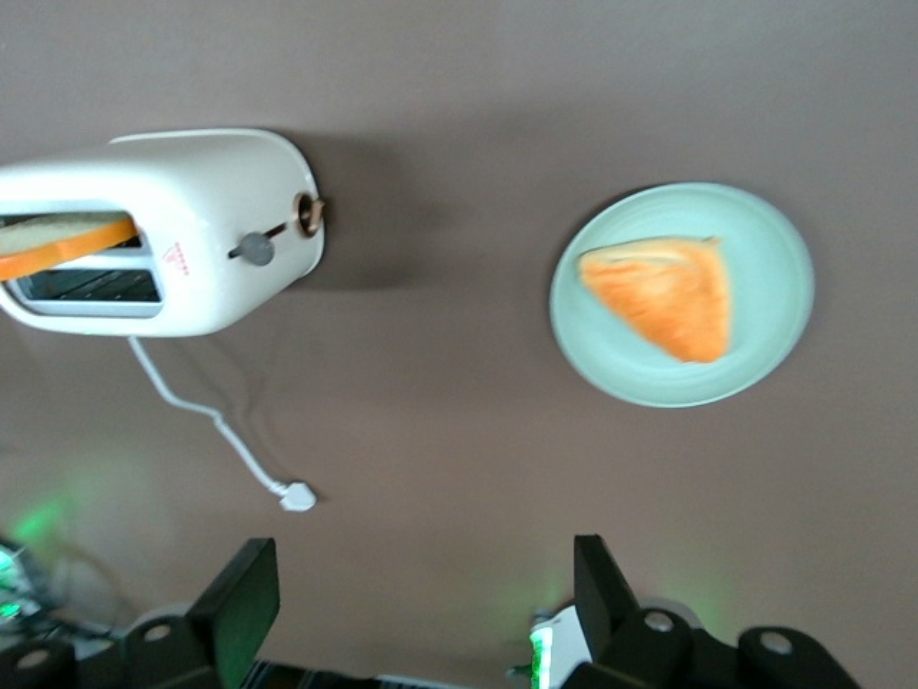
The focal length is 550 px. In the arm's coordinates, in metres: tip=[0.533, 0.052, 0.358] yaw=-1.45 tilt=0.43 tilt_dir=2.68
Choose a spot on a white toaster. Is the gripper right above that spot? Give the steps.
White toaster: at (221, 204)
Going straight down, the gripper lands at: (558, 213)
Gap right in the image ≈ -0.220 m
Gap up in the image ≈ 0.032 m
Image right, in the arm's axes = (cos(yaw), sin(yaw)) = (cos(-1.45), sin(-1.45)) = (0.121, -0.993)
Image up, in the arm's axes = (-sin(yaw), cos(yaw)) = (0.993, 0.121)
Move = gap right × image right + gap up × image up = -0.220 × (0.121, -0.993) + 0.032 × (0.993, 0.121) = (0.005, 0.222) m
New position = tip + move = (0.533, 0.052) + (0.005, 0.222) = (0.538, 0.274) m
Distance to move = √(0.005² + 0.222²) = 0.222 m
Lined up (within 0.02 m)? 0.222 ≥ 0.02, so no
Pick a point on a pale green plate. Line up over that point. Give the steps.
Pale green plate: at (769, 266)
Going straight down, the gripper lands at: (558, 213)
Gap right in the image ≈ 0.169 m
Gap up in the image ≈ -0.033 m
Image right, in the arm's axes = (cos(yaw), sin(yaw)) = (cos(-1.45), sin(-1.45)) = (0.121, -0.993)
Image up, in the arm's axes = (-sin(yaw), cos(yaw)) = (0.993, 0.121)
Move = gap right × image right + gap up × image up = 0.169 × (0.121, -0.993) + (-0.033) × (0.993, 0.121) = (-0.012, -0.172) m
New position = tip + move = (0.533, 0.052) + (-0.012, -0.172) = (0.521, -0.120) m
Distance to move = √((-0.012)² + (-0.172)²) = 0.172 m
Lined up before the move (within 0.02 m)? 0.172 ≥ 0.02, so no
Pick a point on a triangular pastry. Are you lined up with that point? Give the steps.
Triangular pastry: at (664, 286)
Going straight down, the gripper lands at: (558, 213)
Gap right in the image ≈ 0.089 m
Gap up in the image ≈ -0.042 m
Image right, in the arm's axes = (cos(yaw), sin(yaw)) = (cos(-1.45), sin(-1.45)) = (0.121, -0.993)
Image up, in the arm's axes = (-sin(yaw), cos(yaw)) = (0.993, 0.121)
Move = gap right × image right + gap up × image up = 0.089 × (0.121, -0.993) + (-0.042) × (0.993, 0.121) = (-0.031, -0.093) m
New position = tip + move = (0.533, 0.052) + (-0.031, -0.093) = (0.502, -0.041) m
Distance to move = √((-0.031)² + (-0.093)²) = 0.098 m
Lined up (within 0.02 m)? 0.098 ≥ 0.02, so no
